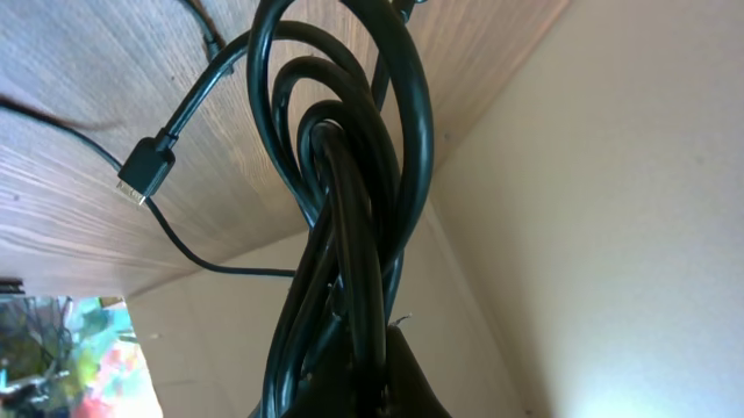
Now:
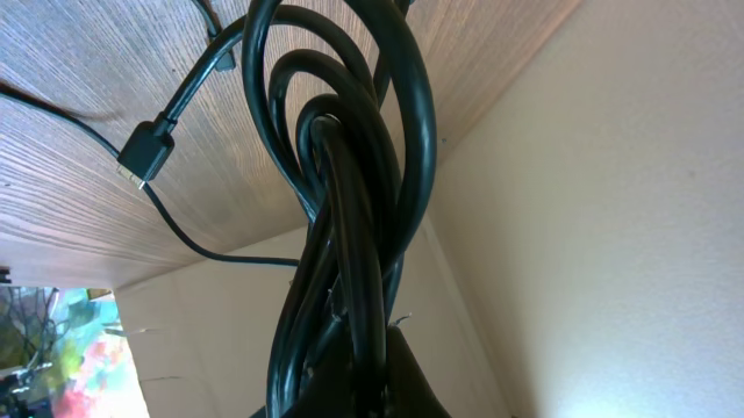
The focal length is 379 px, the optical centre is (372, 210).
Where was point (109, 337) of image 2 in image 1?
[124, 344]
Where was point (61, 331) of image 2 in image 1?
[76, 340]
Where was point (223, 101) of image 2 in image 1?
[224, 107]
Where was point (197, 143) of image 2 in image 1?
[200, 150]
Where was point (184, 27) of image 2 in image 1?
[181, 34]
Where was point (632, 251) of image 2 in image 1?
[642, 241]
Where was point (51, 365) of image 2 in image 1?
[68, 373]
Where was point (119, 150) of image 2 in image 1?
[121, 163]
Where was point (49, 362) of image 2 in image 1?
[66, 371]
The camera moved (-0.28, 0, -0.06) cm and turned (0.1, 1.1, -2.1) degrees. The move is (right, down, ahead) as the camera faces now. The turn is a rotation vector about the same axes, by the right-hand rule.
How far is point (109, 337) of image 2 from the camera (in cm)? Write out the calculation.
In image 1: (124, 344)
Lens distortion: small
With the camera's turn undone = (124, 344) rotated by (-0.1, -1.1, 2.1) degrees = (108, 337)
Shift in x = 108 − 109 = -1 px, too small to triangulate
Estimated depth ≈ 212.9 cm
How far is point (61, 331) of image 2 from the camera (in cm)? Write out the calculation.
In image 1: (76, 340)
Lens distortion: small
With the camera's turn undone = (76, 340) rotated by (-0.1, -1.1, 2.1) degrees = (59, 332)
Shift in x = 59 − 61 = -2 px, too small to triangulate
Estimated depth ≈ 205.1 cm
